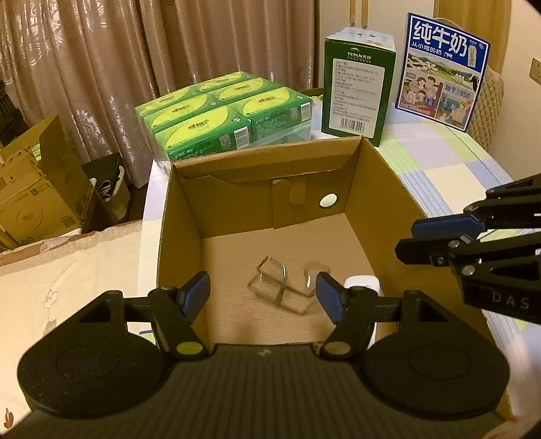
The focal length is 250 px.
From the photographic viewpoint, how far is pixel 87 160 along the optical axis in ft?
4.254

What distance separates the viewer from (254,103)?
39.6 cm

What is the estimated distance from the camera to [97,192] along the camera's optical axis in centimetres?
102.1

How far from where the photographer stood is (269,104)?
39.2 centimetres

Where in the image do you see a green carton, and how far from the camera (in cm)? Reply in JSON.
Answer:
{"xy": [358, 88], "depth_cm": 39.3}

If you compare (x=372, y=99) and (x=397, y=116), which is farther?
(x=397, y=116)

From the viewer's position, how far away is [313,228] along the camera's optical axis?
33.9 centimetres

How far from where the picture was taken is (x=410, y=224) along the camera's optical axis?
7.99 inches

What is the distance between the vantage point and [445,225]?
5.77 inches

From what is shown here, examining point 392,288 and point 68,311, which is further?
point 68,311

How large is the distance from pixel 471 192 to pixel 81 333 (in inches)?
22.14

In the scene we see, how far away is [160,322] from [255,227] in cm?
26.4

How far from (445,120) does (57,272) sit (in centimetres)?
126.1

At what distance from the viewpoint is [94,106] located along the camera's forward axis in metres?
1.102

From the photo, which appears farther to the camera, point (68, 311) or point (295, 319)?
point (68, 311)

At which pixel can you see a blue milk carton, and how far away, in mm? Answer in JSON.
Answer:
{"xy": [443, 71], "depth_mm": 436}

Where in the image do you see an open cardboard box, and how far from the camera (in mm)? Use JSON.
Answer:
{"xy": [375, 209], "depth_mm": 263}

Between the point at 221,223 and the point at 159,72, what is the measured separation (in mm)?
1110

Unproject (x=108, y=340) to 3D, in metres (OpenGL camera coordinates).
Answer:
(-0.044, -0.036, -0.055)

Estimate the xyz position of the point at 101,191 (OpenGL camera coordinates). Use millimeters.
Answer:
(-847, 120, -1113)
